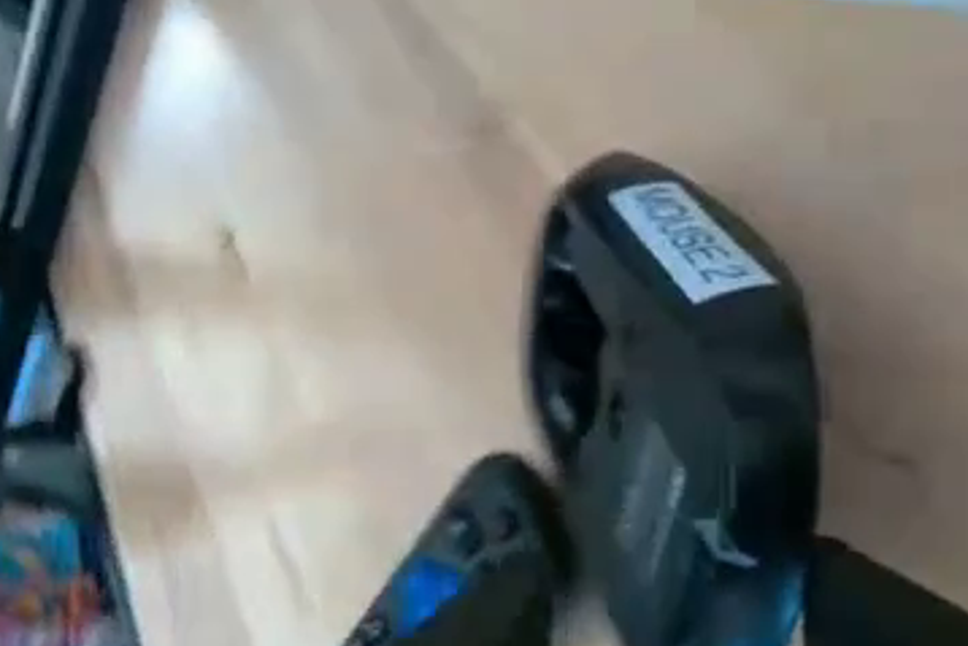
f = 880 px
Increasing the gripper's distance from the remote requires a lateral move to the right.
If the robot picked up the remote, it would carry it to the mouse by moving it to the right in the frame.
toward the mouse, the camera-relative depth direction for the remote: closer
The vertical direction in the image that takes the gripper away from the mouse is down.
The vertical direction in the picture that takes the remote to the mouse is up.
